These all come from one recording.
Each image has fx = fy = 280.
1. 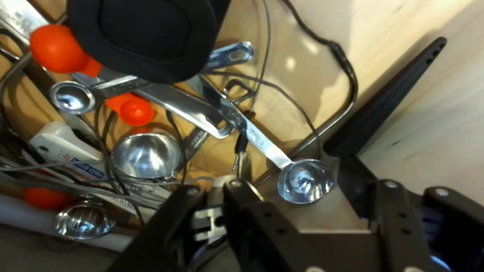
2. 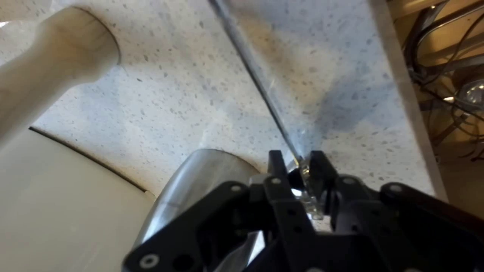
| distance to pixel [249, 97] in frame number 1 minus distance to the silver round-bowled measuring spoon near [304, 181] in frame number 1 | -0.03 m. |
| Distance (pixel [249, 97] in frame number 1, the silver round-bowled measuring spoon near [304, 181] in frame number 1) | 0.08 m. |
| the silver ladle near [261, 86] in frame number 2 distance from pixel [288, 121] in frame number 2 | 0.03 m. |
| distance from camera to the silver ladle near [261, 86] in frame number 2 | 0.15 m. |
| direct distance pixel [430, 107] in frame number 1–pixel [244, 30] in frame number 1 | 0.12 m. |
